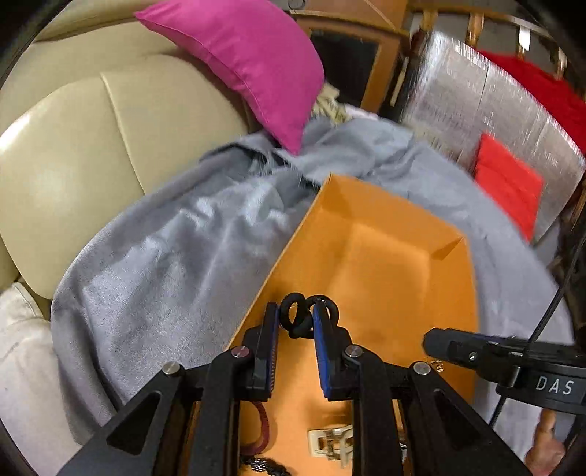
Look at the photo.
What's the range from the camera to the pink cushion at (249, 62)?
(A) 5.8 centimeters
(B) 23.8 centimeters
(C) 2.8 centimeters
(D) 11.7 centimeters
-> B
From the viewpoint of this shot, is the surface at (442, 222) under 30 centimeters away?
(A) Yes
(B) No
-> A
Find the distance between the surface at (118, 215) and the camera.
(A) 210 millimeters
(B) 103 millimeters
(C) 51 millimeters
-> A
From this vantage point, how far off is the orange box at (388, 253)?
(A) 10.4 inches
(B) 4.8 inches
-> A
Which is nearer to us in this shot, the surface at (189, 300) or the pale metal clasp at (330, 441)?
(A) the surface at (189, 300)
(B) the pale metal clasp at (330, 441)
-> B
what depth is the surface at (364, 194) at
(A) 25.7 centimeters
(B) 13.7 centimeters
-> A
